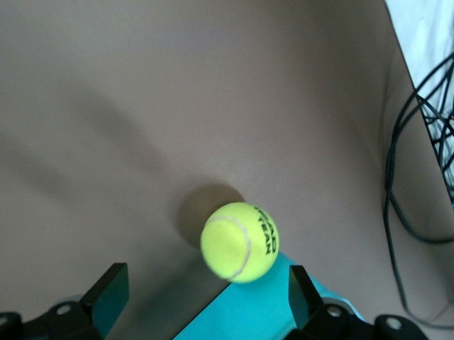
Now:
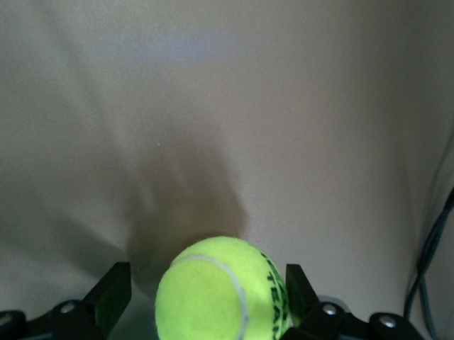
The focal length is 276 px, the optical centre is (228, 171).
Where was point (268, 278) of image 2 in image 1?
[259, 220]
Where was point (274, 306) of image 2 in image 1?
[265, 234]
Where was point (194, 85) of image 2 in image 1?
[186, 121]
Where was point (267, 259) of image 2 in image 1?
[258, 210]
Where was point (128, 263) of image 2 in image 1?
[181, 234]
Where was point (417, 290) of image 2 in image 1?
[389, 202]
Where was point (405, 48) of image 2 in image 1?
[323, 41]
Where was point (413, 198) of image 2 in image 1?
[364, 140]
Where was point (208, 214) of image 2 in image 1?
[219, 193]
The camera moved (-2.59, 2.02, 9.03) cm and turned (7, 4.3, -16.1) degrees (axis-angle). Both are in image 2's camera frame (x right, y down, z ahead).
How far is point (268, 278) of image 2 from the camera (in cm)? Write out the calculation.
Match in image 1: (259, 220)
Lens distortion: small
Corrected for the turn = (259, 220) rotated by (-7, -4.3, 16.1) degrees = (219, 259)
Disparity in x = 219 − 268 = -49 px
Pixels from centre = 219 − 228 = -9 px
Depth = (focal length × move right − pixels from centre × move ahead) ÷ disparity = (276 × (-2.59) − (-9) × 9.03) ÷ (-49) = (-714.84 − (-81.27)) ÷ (-49) = -633.57 ÷ (-49) = 12.9 cm
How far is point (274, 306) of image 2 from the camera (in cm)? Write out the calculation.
Match in image 1: (265, 234)
Lens distortion: small
Corrected for the turn = (265, 234) rotated by (-7, -4.3, 16.1) degrees = (221, 275)
Disparity in x = 221 − 274 = -53 px
Pixels from centre = 221 − 228 = -7 px
Depth = (focal length × move right − pixels from centre × move ahead) ÷ disparity = (276 × (-2.59) − (-7) × 9.03) ÷ (-53) = (-714.84 − (-63.21)) ÷ (-53) = -651.63 ÷ (-53) = 12.3 cm
